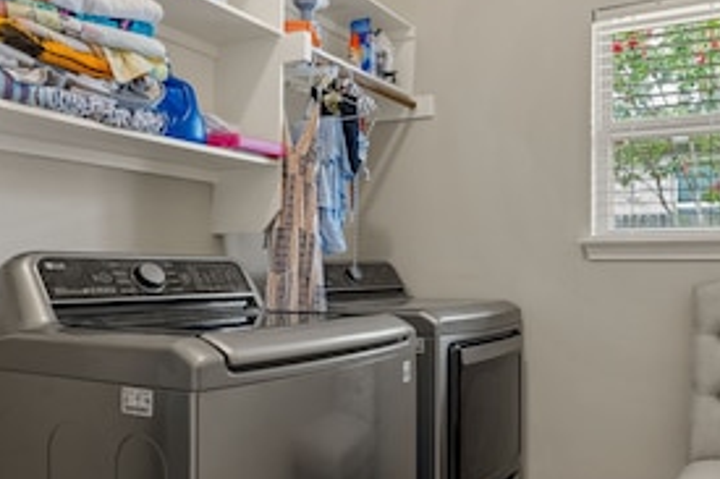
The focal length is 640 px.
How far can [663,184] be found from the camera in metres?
2.36

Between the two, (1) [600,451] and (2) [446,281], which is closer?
(1) [600,451]

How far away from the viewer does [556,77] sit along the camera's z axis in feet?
8.46

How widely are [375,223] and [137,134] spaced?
1.43 meters

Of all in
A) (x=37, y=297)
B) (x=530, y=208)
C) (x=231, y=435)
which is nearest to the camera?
(x=231, y=435)

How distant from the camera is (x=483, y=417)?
218 cm

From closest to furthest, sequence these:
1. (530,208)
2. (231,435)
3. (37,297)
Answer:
(231,435) → (37,297) → (530,208)

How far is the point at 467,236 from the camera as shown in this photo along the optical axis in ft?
9.08

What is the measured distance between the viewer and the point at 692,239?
2.21 metres

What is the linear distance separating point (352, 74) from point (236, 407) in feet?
5.46

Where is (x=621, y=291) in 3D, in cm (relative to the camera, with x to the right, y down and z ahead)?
(104, 21, 237)

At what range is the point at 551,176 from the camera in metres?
2.56

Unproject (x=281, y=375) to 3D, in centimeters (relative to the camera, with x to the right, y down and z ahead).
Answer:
(-14, 27, 128)

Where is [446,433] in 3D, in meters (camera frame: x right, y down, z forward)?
(0.29, 0.62, 1.99)

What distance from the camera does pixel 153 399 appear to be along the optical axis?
1180mm

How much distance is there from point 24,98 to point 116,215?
1.93 ft

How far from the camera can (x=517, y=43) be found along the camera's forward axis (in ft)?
8.82

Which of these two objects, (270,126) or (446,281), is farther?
(446,281)

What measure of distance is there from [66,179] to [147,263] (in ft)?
1.39

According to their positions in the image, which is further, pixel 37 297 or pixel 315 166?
pixel 315 166

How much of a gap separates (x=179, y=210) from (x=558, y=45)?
160cm

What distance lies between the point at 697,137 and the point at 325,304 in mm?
1543

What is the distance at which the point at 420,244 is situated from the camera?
2901 millimetres
